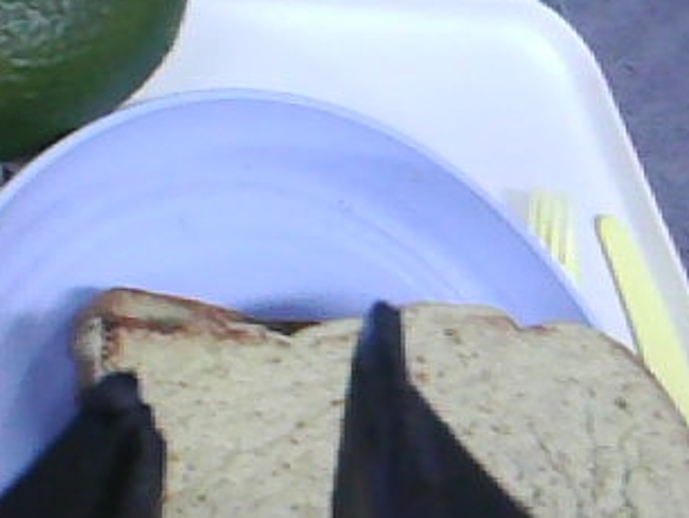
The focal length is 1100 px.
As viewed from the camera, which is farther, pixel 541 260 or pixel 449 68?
pixel 449 68

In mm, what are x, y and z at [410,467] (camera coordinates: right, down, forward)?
(6, 18, 99)

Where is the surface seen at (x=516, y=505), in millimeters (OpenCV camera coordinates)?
(14, 20, 94)

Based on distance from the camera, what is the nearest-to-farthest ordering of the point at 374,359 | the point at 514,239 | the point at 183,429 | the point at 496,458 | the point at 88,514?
the point at 88,514
the point at 374,359
the point at 183,429
the point at 496,458
the point at 514,239

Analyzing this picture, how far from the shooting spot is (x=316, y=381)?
9.01 inches

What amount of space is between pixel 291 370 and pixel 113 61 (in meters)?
0.073

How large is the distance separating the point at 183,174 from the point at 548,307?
11.6cm

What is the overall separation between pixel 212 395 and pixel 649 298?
230 mm

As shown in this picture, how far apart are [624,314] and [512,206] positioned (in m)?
0.059

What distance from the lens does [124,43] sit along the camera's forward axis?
224 mm

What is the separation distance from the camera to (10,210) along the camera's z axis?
0.753ft

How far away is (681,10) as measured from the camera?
0.526 metres

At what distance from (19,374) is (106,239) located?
0.044 metres

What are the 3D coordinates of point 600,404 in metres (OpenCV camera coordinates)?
(0.058, 0.033, 0.258)

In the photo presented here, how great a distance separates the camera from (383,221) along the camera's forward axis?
1.082ft

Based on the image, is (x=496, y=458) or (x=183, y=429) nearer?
(x=183, y=429)

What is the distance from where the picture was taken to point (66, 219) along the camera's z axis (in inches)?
10.15

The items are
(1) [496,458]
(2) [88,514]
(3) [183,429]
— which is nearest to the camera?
(2) [88,514]

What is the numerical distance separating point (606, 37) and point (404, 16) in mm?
135

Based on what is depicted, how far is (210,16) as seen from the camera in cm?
31.9

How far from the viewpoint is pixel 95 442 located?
0.332ft

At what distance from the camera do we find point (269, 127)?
0.288 m

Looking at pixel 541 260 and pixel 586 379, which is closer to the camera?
pixel 586 379
